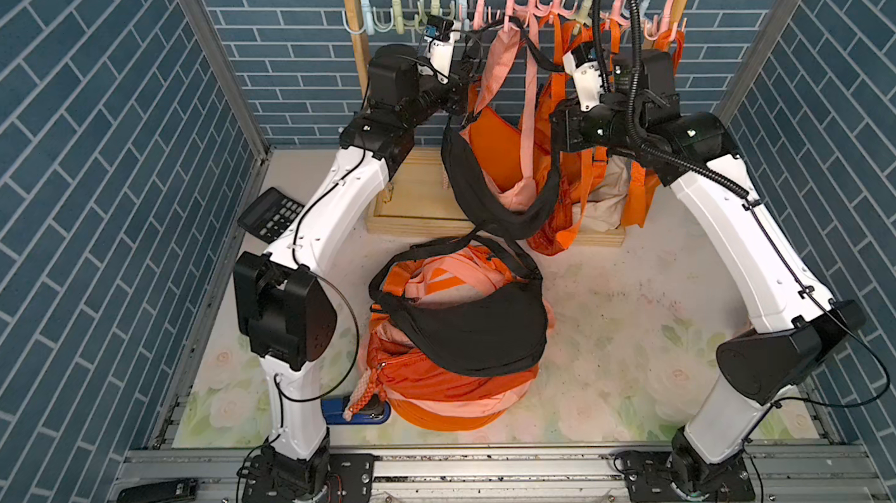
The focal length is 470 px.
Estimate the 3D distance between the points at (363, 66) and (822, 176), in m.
0.867
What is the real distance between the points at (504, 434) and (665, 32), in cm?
71.9
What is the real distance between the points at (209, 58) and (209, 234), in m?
0.386
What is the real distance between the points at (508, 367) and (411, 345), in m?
0.154
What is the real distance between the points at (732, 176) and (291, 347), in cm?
51.3
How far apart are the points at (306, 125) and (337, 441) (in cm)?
75.7
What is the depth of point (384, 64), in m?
0.601
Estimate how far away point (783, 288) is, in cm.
45.4
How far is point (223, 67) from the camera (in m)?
1.044
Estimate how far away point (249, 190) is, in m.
1.206
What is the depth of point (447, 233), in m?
1.035
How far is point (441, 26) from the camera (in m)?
0.656
